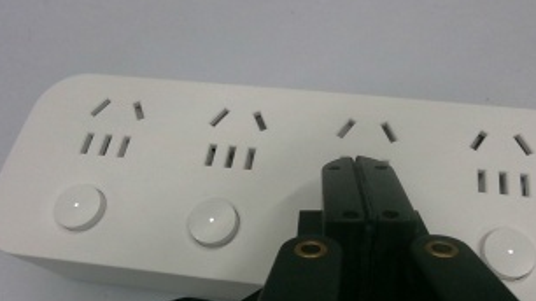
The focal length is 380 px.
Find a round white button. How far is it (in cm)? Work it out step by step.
Pixel: (77, 207)
Endpoints: (68, 230), (90, 186)
Apparent span = sqrt((90 - 68)^2 + (230 - 186)^2) = 49 px
Real span ≈ 1.4 cm
Depth = focal length * real span / apparent span = 380 * 1.4 / 49 = 10.9 cm
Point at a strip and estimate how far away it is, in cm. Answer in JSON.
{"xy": [289, 172], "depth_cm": 11.8}
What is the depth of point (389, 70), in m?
0.171
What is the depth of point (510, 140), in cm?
12.0
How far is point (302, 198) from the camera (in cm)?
11.4
